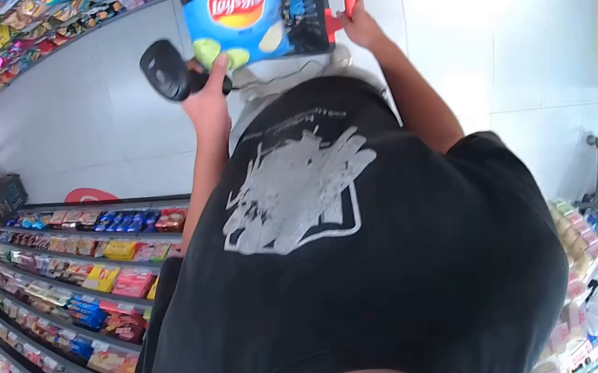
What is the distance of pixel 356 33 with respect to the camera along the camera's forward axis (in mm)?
480

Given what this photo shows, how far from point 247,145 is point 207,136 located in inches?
2.52

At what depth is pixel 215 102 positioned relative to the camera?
1.268 feet

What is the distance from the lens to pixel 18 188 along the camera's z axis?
1.553 m

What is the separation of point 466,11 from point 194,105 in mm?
1503

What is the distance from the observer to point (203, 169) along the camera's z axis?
0.422m

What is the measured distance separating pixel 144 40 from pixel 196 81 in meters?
1.241

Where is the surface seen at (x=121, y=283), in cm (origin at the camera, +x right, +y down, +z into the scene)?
(-88.0, 52.5, 117.9)

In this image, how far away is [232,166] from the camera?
376 mm

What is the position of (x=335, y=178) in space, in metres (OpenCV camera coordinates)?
(0.034, -0.007, 0.265)

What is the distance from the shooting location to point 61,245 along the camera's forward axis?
1.455 m

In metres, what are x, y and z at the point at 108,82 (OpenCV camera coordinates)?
(-1.157, -0.608, 1.348)

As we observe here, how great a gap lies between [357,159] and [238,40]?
0.781ft

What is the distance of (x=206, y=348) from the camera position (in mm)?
198

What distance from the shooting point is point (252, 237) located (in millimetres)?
254

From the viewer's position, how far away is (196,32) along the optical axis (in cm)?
32.3

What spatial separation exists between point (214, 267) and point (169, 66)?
0.264m
